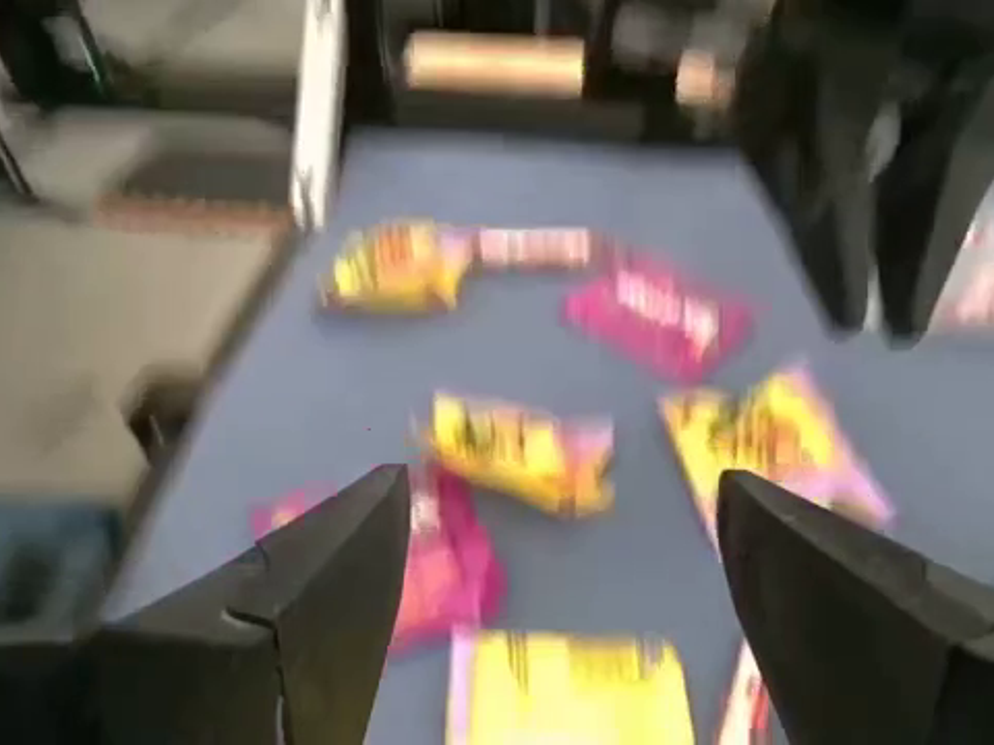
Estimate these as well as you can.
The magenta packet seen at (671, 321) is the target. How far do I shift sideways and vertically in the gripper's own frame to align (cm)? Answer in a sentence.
To center the magenta packet seen at (671, 321) on the tool axis, the gripper moves 7.3 cm right and 4.0 cm down.
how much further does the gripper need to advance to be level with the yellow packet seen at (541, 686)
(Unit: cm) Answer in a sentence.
Moving straight along its axis, the tool tip reaches the level of the yellow packet seen at (541, 686) after 7.0 cm.
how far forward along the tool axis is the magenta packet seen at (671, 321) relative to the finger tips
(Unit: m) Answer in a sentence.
Along the tool axis, the magenta packet seen at (671, 321) sits beyond the tool tip by 0.237 m.
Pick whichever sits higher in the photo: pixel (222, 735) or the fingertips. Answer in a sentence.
In the photo, the fingertips appear higher than pixel (222, 735).
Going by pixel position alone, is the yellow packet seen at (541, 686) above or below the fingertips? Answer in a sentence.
The yellow packet seen at (541, 686) appears below the fingertips in the photo.
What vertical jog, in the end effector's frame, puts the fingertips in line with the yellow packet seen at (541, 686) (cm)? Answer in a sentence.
The TCP, moving up or down in the end effector's frame to center on the yellow packet seen at (541, 686), needs to go 11.3 cm down.
